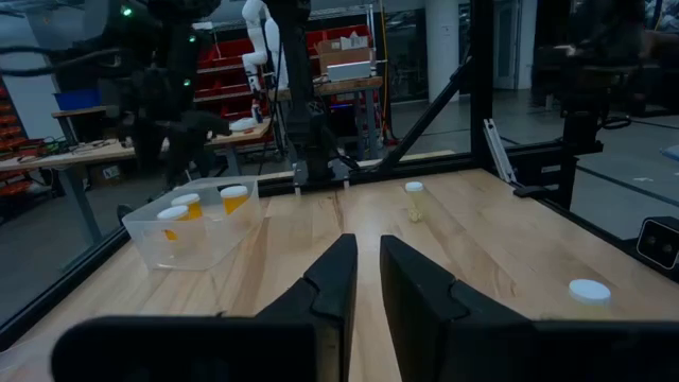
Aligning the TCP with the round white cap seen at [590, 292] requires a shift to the right.
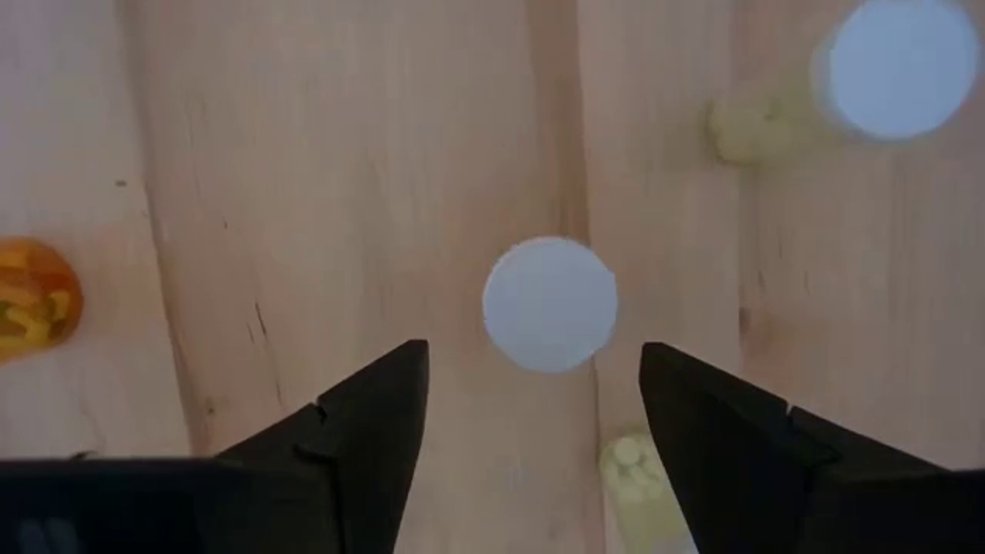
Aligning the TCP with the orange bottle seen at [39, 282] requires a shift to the left.
